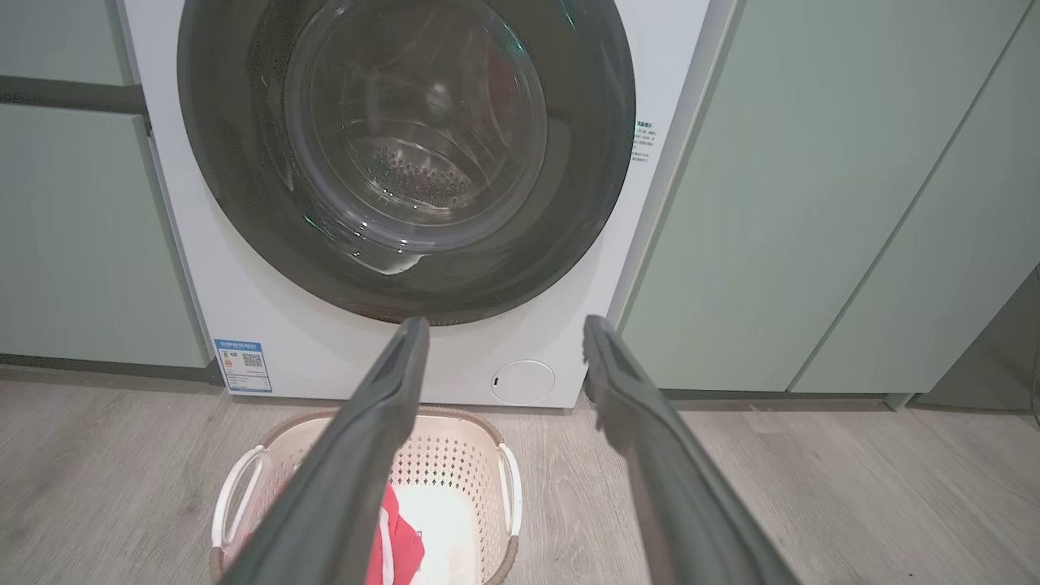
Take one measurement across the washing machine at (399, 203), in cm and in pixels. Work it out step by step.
Actual span: about 59.7 cm
Opposite edges: (168, 203), (643, 203)
Span in pixels = 643 - 168 = 475 px
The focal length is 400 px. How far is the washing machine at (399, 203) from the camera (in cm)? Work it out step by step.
Depth = focal length * actual span / span in pixels = 400 * 59.7 / 475 = 50.3 cm
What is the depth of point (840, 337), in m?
0.750
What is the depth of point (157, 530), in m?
0.488
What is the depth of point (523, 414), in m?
0.753
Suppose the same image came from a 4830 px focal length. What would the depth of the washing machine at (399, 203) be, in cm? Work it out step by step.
Depth = focal length * actual span / span in pixels = 4830 * 59.7 / 475 = 607.1 cm
